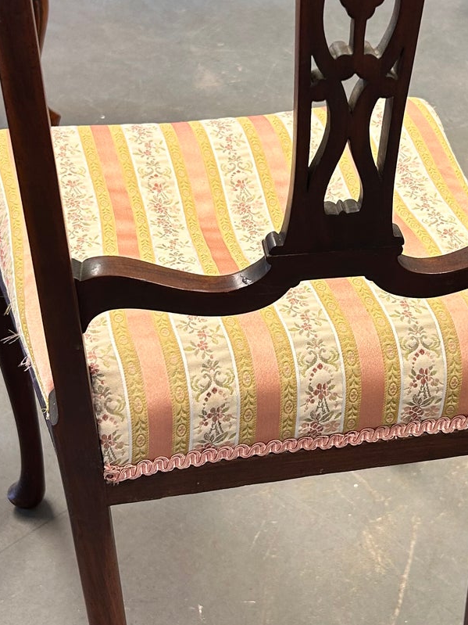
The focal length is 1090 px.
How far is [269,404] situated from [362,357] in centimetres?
8

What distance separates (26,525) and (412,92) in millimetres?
1247

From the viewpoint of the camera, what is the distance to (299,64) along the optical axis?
0.66 meters

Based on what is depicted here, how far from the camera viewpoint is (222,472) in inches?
34.3

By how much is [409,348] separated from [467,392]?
0.21ft

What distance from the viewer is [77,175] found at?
3.36 feet

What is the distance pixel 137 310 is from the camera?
33.2 inches

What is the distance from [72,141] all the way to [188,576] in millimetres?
557

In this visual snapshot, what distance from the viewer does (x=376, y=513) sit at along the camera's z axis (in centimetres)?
141

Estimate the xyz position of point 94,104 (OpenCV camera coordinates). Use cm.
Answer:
(-29, -43, 225)

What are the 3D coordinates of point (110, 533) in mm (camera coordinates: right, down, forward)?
(-97, 173, 884)

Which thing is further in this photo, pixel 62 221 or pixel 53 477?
pixel 53 477

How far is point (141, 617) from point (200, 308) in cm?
64

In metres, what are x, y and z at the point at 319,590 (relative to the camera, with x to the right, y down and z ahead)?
(0.10, 0.33, 1.31)

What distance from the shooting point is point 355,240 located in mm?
744

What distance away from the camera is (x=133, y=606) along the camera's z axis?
4.28 ft

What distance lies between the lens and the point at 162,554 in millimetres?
1362

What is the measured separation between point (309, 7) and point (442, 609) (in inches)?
34.2

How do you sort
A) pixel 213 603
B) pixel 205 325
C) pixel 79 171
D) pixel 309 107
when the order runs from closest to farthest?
1. pixel 309 107
2. pixel 205 325
3. pixel 79 171
4. pixel 213 603

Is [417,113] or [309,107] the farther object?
[417,113]

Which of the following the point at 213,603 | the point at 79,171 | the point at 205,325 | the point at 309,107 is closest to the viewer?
the point at 309,107

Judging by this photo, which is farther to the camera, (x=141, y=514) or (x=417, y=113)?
(x=141, y=514)

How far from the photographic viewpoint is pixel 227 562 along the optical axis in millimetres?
1346
